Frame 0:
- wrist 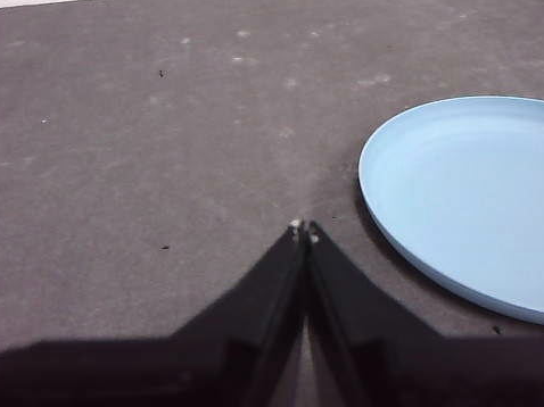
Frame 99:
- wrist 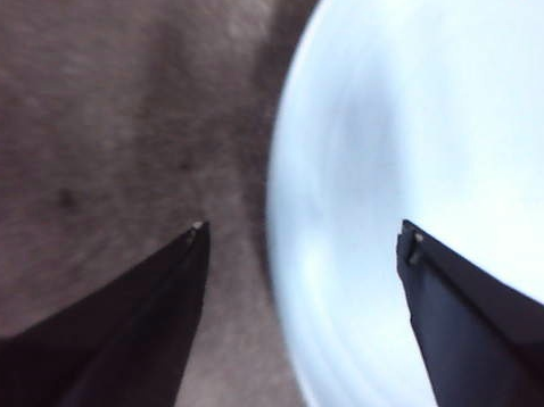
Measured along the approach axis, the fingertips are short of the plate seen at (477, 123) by 45 mm.
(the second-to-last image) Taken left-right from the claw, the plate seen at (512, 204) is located 128 mm to the right.
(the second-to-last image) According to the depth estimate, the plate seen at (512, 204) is 319 mm from the camera.
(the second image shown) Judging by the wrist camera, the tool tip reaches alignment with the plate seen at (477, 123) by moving up.
